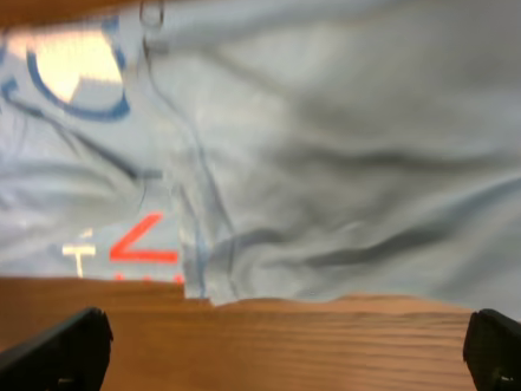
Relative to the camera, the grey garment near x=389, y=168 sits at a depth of 19.6 cm.
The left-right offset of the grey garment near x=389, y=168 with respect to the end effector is 5.2 cm to the right.
